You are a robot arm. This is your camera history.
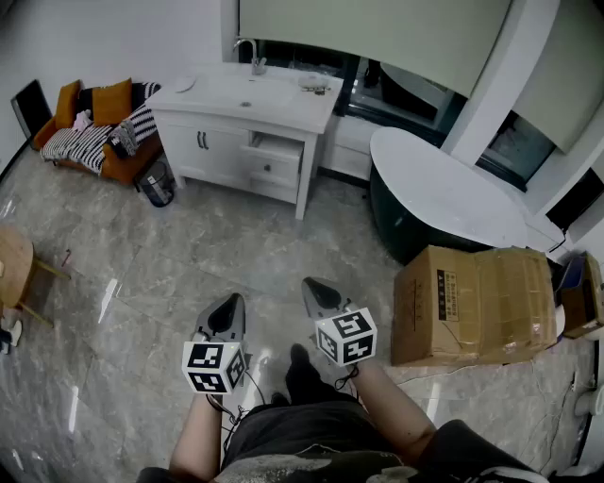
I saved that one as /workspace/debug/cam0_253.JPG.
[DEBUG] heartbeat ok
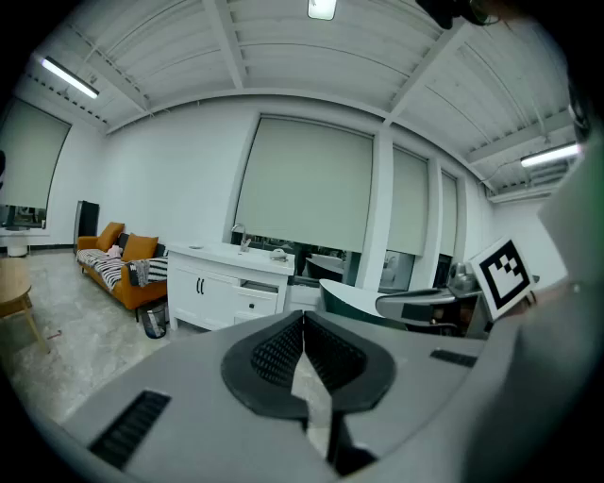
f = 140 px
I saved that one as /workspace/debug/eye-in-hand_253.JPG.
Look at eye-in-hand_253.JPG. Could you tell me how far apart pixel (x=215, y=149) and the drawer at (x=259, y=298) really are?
About 1.72 m.
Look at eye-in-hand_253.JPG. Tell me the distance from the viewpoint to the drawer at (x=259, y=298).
About 0.85 m.
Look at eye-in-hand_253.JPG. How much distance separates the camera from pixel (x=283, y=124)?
About 1.58 m.
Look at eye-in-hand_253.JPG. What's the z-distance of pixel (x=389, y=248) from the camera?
About 1.68 m.
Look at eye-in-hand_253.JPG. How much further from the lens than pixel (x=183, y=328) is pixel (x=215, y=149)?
About 0.36 m.
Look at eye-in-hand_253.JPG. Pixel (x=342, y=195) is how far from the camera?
About 1.63 m.
